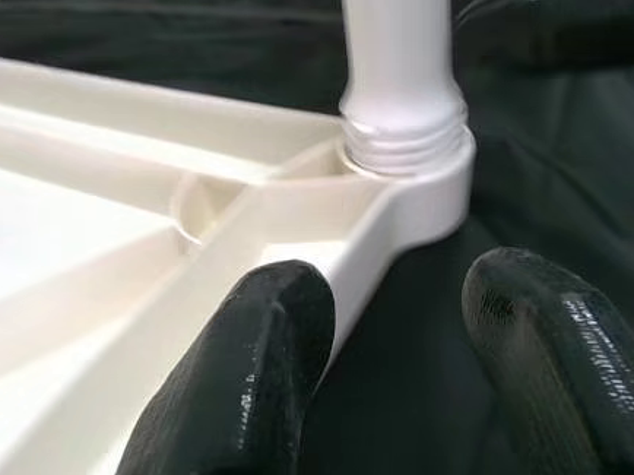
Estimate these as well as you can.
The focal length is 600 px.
Tell me how far into the scene the surface at (618,12) sits, measured from the camera. [m]
0.170 meters
Tell me how far into the scene the surface at (465,238) sits, measured from the camera. [m]
0.257 meters
Tell me how far into the scene the surface at (612,18) sits, measured from the camera. [m]
0.171 meters
Tell me how far into the scene the surface at (415,32) sits, measured from the camera. [m]
0.211 meters
Tell me how far into the scene the surface at (544,117) sits, measured from the camera. [m]
0.316 meters
Tell me how far into the scene the surface at (544,176) sits, measured from the camera. [m]
0.282 meters
